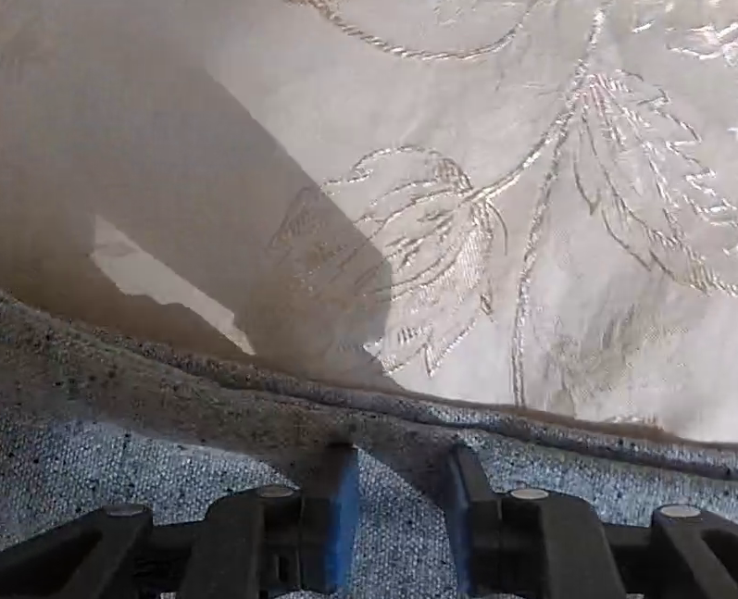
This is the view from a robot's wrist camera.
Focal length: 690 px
From the camera's viewpoint, the farther of the spot at (x=493, y=40) and the spot at (x=442, y=453) is the spot at (x=493, y=40).
The spot at (x=442, y=453) lies at a distance from the spot at (x=574, y=461) of about 3.1 cm.
The spot at (x=393, y=228) lies at roughly 15.8 cm from the camera.
Going straight from the spot at (x=293, y=459) to the spot at (x=619, y=417) covers 7.4 cm.
The spot at (x=494, y=193) lies at roughly 15.9 cm from the camera.
The range from the camera to the spot at (x=619, y=417) is 14.7 cm.
From the spot at (x=493, y=40) to the spot at (x=393, y=228) it is 5.9 cm.
Looking through the camera, the spot at (x=293, y=459) is about 14.2 cm away.
